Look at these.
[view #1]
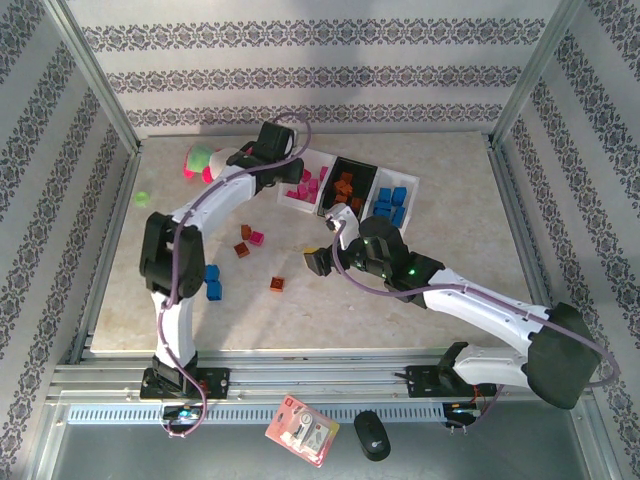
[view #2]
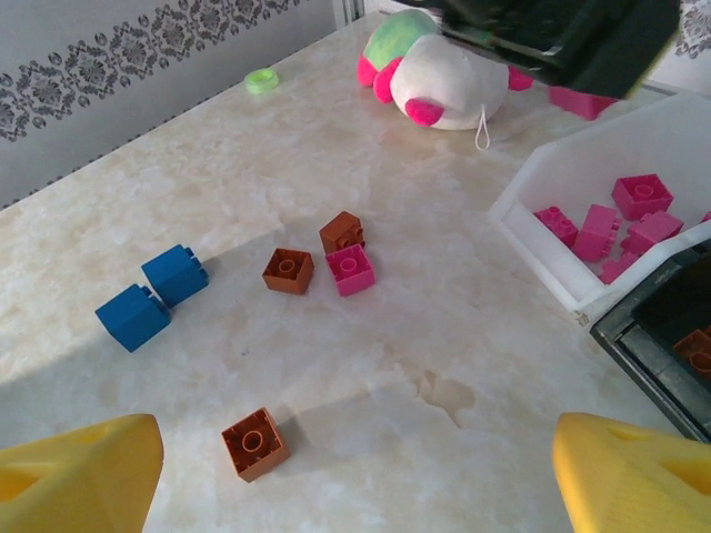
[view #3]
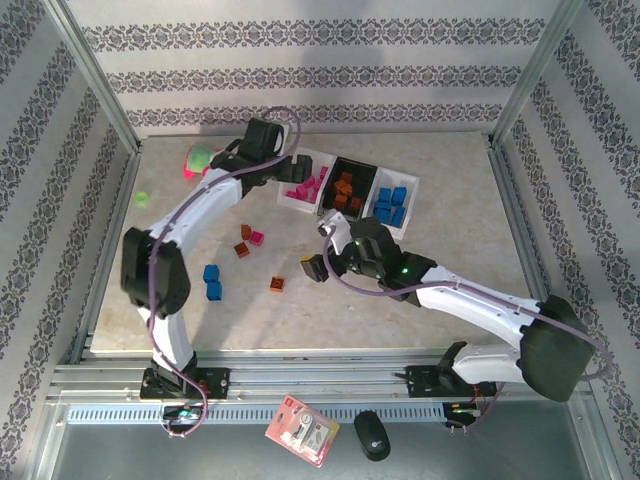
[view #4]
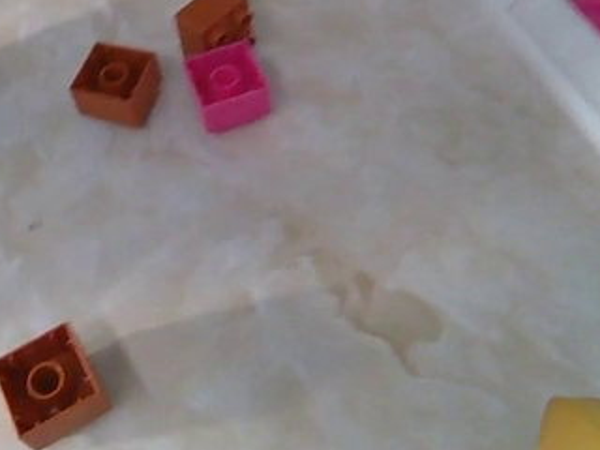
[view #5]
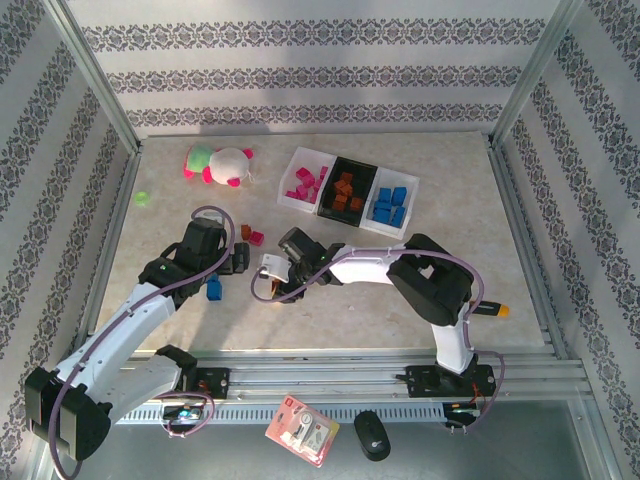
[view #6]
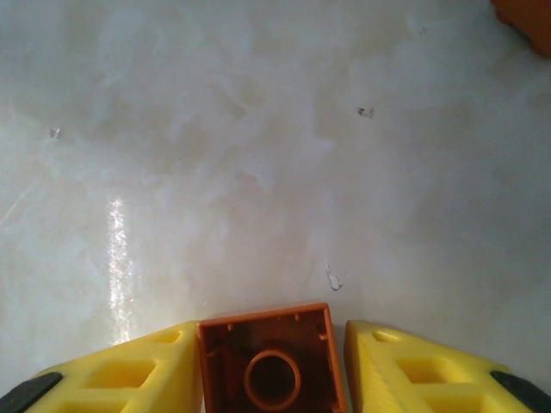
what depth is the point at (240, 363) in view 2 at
13.2 in
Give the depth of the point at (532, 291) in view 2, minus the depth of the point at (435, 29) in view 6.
8.6 in
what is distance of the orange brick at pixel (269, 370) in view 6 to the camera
3.5 in
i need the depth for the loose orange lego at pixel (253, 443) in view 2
11.1 in
